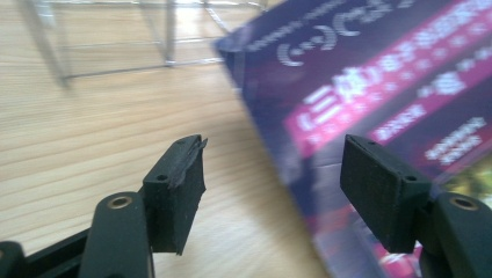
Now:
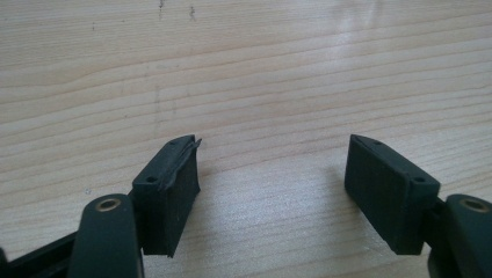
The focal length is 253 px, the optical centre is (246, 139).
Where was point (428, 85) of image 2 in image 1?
[58, 210]
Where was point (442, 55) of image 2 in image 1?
[93, 170]
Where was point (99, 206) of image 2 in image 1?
on the gripper
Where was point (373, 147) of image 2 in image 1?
on the gripper
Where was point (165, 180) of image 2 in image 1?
on the gripper
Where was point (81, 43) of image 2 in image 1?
out of view
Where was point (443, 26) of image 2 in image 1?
[111, 135]
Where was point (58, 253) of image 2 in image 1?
on the gripper
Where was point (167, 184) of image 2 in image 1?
on the gripper
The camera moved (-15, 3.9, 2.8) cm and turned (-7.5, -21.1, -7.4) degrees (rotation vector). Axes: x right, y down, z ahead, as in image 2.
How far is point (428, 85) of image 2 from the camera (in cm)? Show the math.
In image 1: (58, 210)
Lens distortion: small
With the camera's turn undone = (58, 210) rotated by (7.5, 21.1, 7.4) degrees = (174, 152)
Disparity in x = 174 − 428 = -254 px
Pixels from centre = 174 − 246 = -72 px
Depth = (focal length × move right − pixels from centre × move ahead) ÷ disparity = (253 × (-15) − (-72) × 2.8) ÷ (-254) = (-3795 − (-201.6)) ÷ (-254) = -3593.4 ÷ (-254) = 14.1 cm
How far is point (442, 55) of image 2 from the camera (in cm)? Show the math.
In image 1: (93, 170)
Lens distortion: small
With the camera's turn undone = (93, 170) rotated by (7.5, 21.1, 7.4) degrees = (201, 123)
Disparity in x = 201 − 442 = -241 px
Pixels from centre = 201 − 246 = -45 px
Depth = (focal length × move right − pixels from centre × move ahead) ÷ disparity = (253 × (-15) − (-45) × 2.8) ÷ (-241) = (-3795 − (-126)) ÷ (-241) = -3669 ÷ (-241) = 15.2 cm
